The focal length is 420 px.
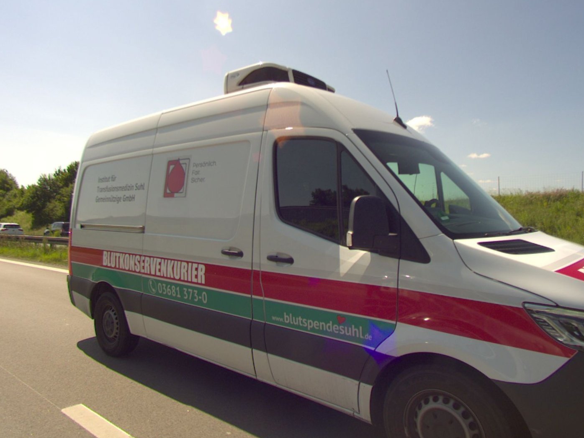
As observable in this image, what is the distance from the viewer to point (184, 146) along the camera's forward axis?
4640mm

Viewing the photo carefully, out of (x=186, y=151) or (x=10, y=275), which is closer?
(x=186, y=151)

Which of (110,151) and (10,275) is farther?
(10,275)

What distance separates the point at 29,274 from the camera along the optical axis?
11806 mm

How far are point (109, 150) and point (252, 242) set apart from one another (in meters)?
2.32

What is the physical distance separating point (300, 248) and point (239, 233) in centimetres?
55

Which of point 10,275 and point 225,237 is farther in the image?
point 10,275

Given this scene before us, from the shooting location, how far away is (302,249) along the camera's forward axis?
360 centimetres

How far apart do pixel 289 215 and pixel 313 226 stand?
1.40 feet

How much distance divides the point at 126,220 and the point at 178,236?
25.7 inches

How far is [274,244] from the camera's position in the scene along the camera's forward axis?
11.8 feet

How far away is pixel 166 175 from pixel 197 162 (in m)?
0.53

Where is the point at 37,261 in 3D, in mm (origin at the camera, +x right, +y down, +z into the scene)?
(-9440, 1553, 15253)

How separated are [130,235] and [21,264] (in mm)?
13327

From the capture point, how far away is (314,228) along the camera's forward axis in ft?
15.6

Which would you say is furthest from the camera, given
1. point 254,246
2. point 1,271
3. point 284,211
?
point 1,271

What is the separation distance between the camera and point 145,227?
440 centimetres

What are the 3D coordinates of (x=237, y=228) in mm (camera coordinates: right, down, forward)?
(-512, 84, 3845)

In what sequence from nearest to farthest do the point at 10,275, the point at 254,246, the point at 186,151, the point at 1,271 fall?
the point at 254,246, the point at 186,151, the point at 10,275, the point at 1,271

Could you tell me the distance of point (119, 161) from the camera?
4511mm

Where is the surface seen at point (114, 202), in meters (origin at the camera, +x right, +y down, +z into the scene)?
(-2.01, -0.19, 4.67)

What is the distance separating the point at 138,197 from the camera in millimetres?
4191

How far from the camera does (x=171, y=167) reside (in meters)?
4.13
